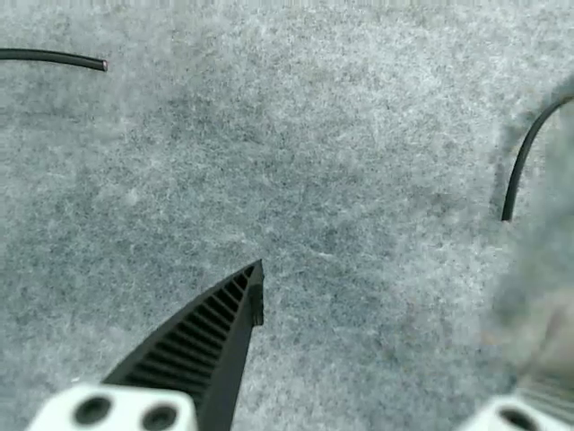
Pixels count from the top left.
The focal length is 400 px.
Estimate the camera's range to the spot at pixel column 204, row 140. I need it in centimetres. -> 18.7 cm
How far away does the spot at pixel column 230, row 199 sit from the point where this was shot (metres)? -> 0.181 m
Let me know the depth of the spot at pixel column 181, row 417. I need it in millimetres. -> 70 mm
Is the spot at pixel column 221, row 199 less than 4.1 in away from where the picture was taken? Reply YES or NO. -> NO
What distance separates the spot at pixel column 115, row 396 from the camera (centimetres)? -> 7.3 cm
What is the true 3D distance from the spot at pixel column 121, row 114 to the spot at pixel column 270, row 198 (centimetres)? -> 8.1 cm
